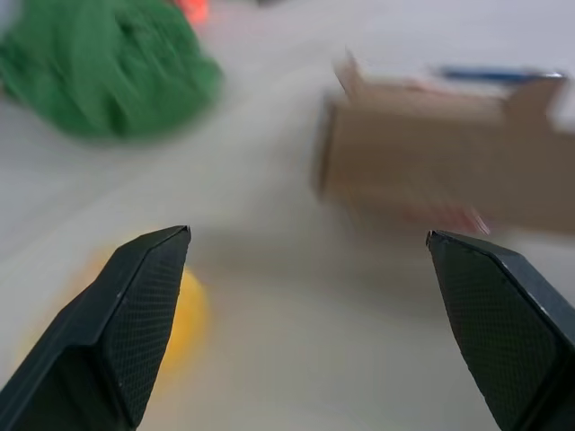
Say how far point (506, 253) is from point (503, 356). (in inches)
0.8 inches.

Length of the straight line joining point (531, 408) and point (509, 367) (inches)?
0.3 inches.

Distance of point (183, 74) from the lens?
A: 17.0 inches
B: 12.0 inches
B

